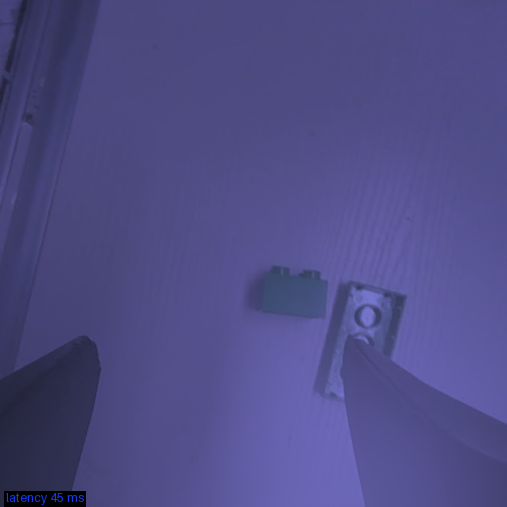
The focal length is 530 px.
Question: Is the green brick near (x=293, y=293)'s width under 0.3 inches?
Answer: no

